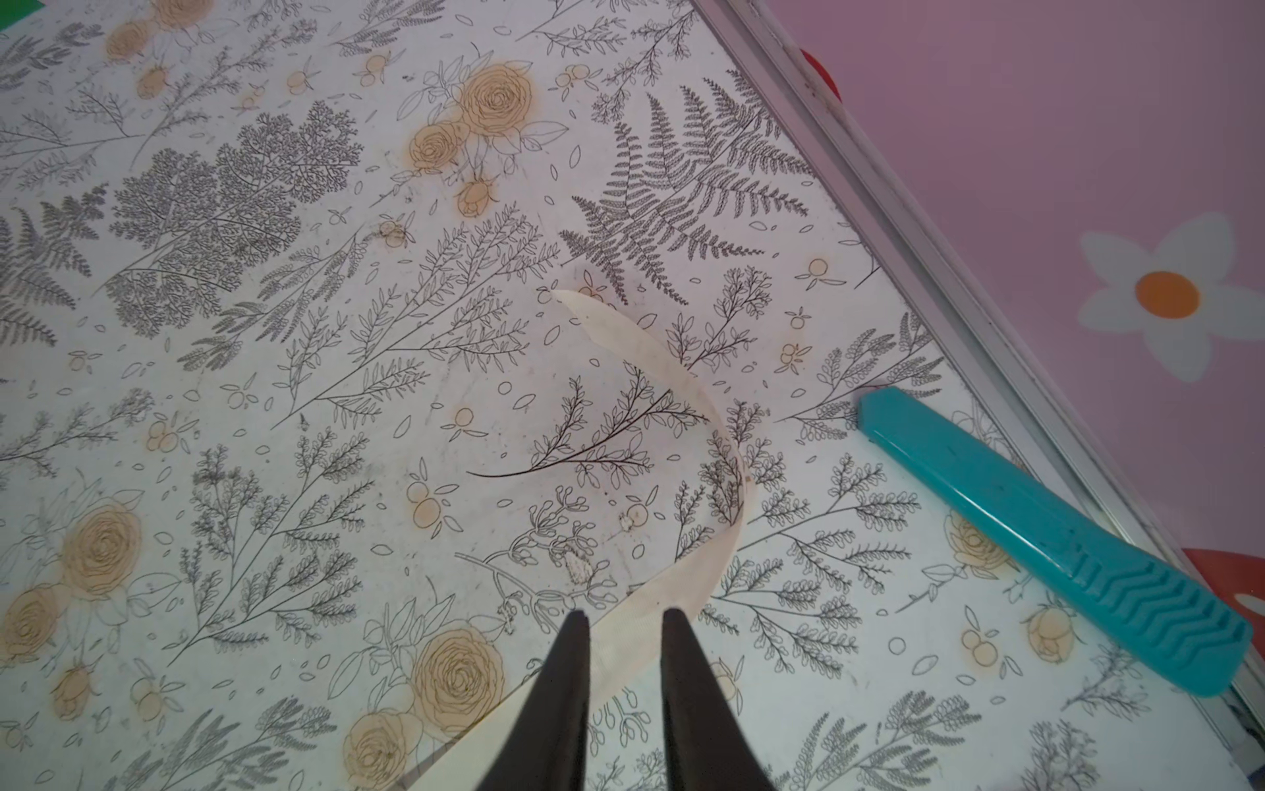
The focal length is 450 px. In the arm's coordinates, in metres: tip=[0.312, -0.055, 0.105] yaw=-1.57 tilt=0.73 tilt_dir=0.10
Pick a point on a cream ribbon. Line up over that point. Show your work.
Cream ribbon: pixel (621, 635)
Spot straight below the gripper: (639, 575)
Gap right in the picture ≈ -0.007 m
Gap up in the picture ≈ -0.022 m
Picture right, in the arm's axes = (cos(yaw), sin(yaw)) = (cos(-1.57), sin(-1.57)) = (0.001, -1.000)
Picture up, in the arm's axes = (-sin(yaw), cos(yaw)) = (1.000, 0.001)
Move = gap right * picture right + gap up * picture up = -0.007 * (0.001, -1.000) + (-0.022) * (1.000, 0.001) = (-0.022, 0.007) m
Goal = tip + move = (0.312, -0.055) + (-0.022, 0.007) = (0.290, -0.048) m
Distance to move = sqrt((-0.022)^2 + 0.007^2) = 0.023 m
Lined up already (within 0.02 m)? 0.023 >= 0.02, so no
